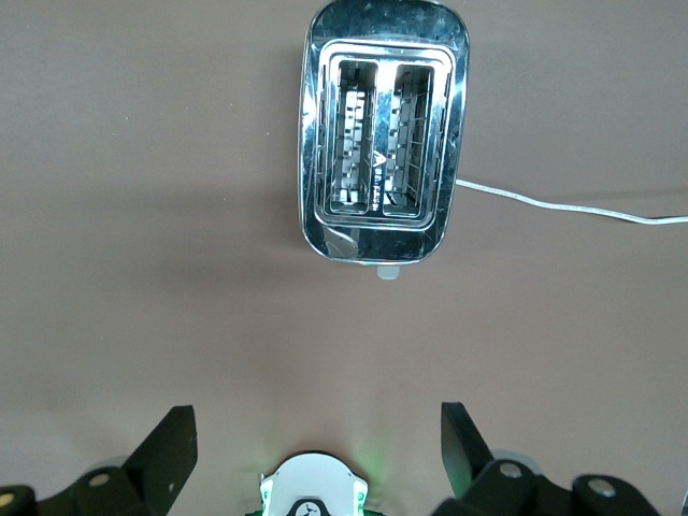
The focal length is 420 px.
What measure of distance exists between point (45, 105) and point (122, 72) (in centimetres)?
11.5

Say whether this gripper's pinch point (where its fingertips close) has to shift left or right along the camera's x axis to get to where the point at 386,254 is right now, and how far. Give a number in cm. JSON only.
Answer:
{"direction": "right", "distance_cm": 5.1}

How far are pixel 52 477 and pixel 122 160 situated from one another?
0.59 meters

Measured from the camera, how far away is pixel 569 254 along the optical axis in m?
0.61

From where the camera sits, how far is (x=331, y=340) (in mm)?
654

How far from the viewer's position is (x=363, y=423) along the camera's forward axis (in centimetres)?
69.9

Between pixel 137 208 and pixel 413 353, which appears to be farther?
pixel 413 353

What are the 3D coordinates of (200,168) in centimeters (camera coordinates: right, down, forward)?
(-20.3, -12.7, 57.6)

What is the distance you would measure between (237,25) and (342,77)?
0.655 feet

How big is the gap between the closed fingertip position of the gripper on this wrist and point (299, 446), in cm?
61.2

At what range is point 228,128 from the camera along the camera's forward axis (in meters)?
0.56

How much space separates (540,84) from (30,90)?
2.208 ft

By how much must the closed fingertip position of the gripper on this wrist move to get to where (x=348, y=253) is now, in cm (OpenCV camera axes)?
(1.3, -6.6, 26.0)

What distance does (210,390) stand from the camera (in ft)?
2.23

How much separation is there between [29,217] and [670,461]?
1.11 metres

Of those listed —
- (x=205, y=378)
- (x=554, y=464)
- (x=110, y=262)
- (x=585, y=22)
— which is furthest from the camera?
(x=554, y=464)

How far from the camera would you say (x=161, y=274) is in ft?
2.04

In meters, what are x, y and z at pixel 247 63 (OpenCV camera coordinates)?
(-0.128, -0.255, 0.538)

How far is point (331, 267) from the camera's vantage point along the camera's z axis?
619mm

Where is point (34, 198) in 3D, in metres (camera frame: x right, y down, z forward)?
(-0.443, -0.087, 0.586)

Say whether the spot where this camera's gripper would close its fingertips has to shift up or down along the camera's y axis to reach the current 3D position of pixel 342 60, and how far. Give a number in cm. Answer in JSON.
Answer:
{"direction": "up", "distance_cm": 24.0}

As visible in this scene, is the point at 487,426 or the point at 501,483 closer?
the point at 501,483

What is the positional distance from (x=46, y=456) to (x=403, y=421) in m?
0.62

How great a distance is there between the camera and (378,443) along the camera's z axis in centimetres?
71.2

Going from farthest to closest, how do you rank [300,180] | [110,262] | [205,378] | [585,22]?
[205,378]
[110,262]
[585,22]
[300,180]

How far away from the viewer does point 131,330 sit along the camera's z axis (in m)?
0.65

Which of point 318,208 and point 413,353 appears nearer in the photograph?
point 318,208
